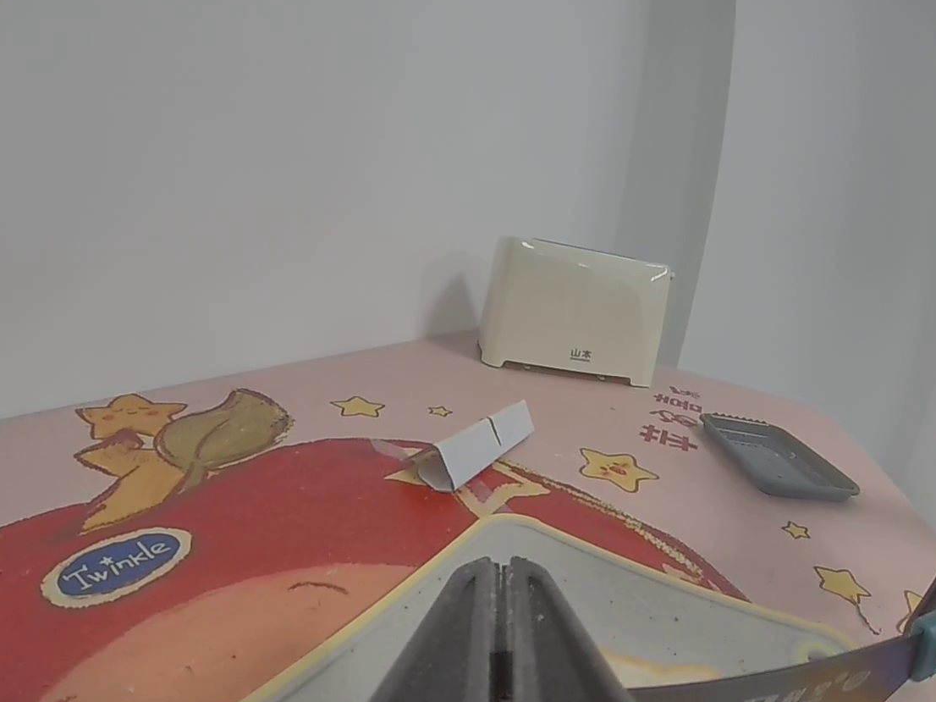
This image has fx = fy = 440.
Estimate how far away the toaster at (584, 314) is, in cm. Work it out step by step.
True span: about 23.3 cm
Endpoints: (486, 298), (663, 328)
Span in the image = sqrt((663 - 486)^2 + (328 - 298)^2) = 180 px
Depth = focal length * true span / span in the image = 440 * 23.3 / 180 = 57.0 cm
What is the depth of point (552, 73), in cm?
73.2
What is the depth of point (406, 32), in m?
0.42
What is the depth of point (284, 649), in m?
0.12
